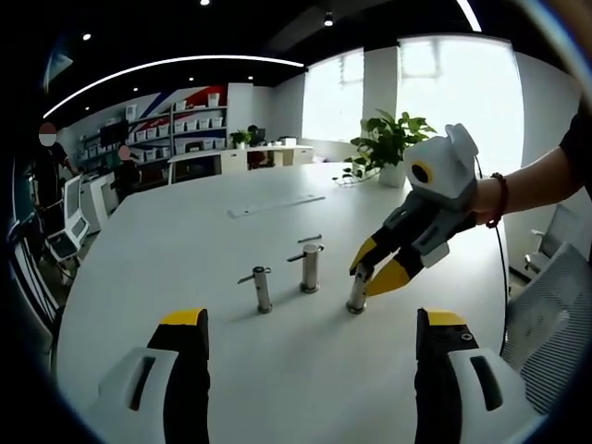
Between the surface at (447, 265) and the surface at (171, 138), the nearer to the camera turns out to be the surface at (447, 265).
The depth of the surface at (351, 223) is 0.5 m.
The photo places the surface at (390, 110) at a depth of 2.3 m.
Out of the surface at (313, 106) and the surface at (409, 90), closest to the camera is the surface at (409, 90).
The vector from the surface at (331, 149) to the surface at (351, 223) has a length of 3.5 m.
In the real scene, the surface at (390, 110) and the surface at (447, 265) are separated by 2.8 m, point to point.
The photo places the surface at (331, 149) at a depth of 3.6 m.
